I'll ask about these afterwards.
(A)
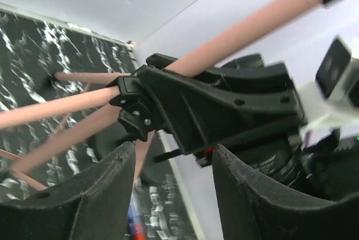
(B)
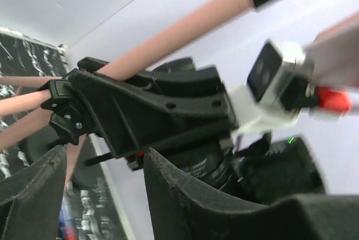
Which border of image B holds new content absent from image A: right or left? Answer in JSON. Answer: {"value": "right"}
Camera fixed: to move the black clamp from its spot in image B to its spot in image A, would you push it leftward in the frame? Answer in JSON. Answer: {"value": "no"}
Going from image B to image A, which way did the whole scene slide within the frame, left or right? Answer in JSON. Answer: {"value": "right"}
